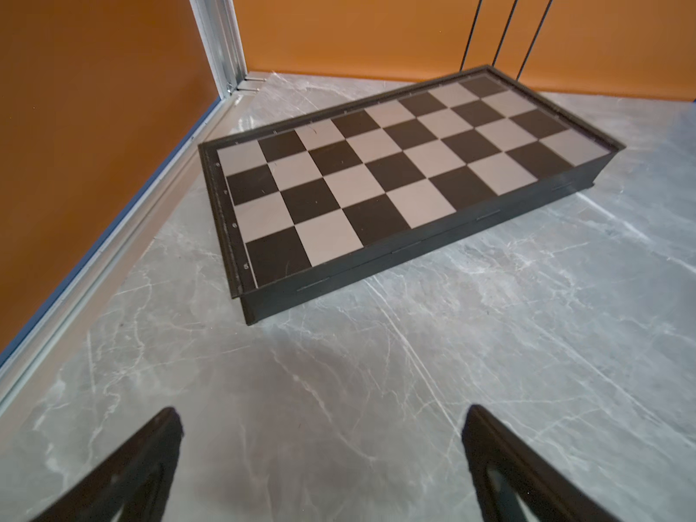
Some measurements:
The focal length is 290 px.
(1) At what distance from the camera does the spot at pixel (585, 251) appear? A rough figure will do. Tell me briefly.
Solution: Its depth is about 9 in.
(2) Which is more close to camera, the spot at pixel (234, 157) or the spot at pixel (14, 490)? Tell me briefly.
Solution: Closer: the spot at pixel (14, 490)
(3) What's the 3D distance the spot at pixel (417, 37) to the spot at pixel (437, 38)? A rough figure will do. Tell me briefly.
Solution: I get 1 in.
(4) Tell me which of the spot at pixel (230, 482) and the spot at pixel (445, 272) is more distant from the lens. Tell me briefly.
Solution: The spot at pixel (445, 272) is more distant.
